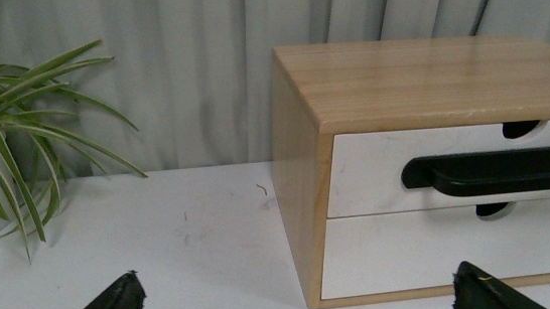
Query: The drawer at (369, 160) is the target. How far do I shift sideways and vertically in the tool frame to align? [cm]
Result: 8.6 right; 7.6 down
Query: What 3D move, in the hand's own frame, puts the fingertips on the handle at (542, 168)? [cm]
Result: 22.3 right; 7.9 down; 20.0 forward
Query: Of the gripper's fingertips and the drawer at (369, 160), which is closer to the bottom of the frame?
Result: the gripper's fingertips
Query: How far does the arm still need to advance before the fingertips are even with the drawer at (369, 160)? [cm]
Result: 20.7
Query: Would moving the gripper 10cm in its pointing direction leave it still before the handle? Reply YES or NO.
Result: YES
